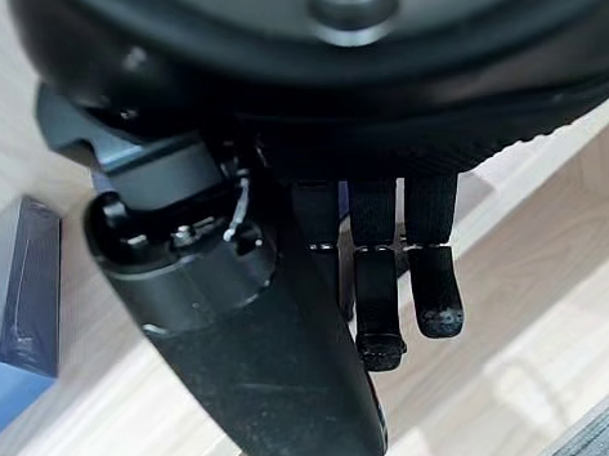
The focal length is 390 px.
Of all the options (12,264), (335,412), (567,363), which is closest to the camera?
(335,412)

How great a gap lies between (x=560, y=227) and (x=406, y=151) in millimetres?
507

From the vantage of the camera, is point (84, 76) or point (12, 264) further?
point (12, 264)

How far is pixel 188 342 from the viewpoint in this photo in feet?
0.201

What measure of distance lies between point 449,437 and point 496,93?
1.518 feet

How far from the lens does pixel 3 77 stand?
0.340m

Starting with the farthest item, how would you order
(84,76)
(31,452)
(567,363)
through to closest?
(567,363) > (31,452) > (84,76)

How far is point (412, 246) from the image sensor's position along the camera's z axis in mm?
149

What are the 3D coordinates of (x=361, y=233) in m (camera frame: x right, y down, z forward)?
(0.022, 0.002, 0.147)

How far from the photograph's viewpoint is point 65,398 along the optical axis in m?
0.231

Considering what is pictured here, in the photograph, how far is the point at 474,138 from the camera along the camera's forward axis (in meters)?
0.065

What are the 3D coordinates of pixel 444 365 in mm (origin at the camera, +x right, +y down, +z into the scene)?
(175, 170, 456)

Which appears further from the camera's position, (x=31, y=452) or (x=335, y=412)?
(x=31, y=452)

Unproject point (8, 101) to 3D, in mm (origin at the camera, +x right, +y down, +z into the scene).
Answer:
(-239, -101, 348)

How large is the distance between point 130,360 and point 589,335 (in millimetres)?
452

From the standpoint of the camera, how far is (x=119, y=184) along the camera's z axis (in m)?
0.058

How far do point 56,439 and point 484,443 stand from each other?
399 mm

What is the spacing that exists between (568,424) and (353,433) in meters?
0.419

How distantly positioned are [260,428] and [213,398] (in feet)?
0.040

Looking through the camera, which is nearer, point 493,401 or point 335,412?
point 335,412

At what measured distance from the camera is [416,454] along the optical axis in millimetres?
419

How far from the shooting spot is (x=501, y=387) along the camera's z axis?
41.3 centimetres

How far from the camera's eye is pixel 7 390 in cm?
23.7
